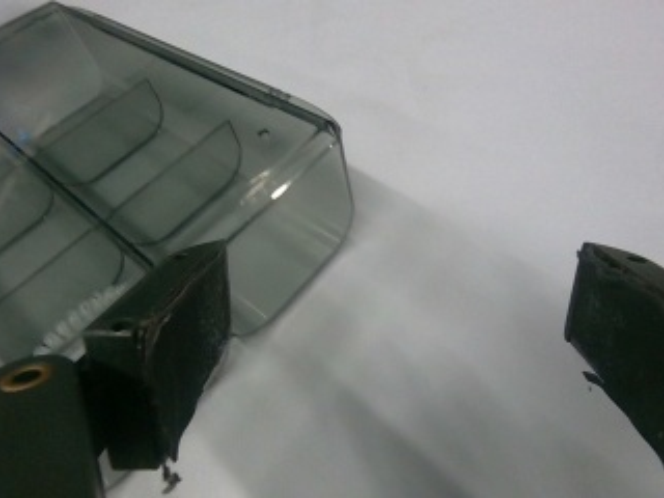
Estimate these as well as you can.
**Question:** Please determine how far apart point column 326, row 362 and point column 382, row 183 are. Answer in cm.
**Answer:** 7.5 centimetres.

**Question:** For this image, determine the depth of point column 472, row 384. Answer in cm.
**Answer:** 12.7 centimetres.

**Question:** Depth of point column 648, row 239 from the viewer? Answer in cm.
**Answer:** 14.2 centimetres.

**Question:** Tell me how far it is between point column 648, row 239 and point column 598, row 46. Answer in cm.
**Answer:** 11.3 centimetres.

